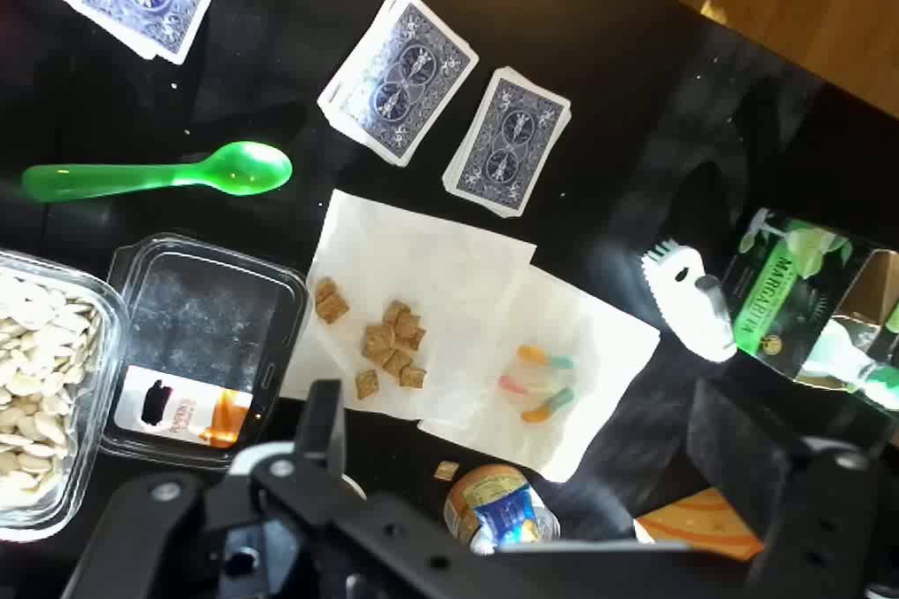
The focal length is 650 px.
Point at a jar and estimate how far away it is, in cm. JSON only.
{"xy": [488, 504], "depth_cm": 52.9}
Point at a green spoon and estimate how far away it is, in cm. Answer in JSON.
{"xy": [156, 177], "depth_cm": 41.0}
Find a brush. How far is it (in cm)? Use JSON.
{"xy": [688, 302], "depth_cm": 53.3}
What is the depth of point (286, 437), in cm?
52.0
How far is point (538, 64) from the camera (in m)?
0.446
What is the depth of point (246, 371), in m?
0.485
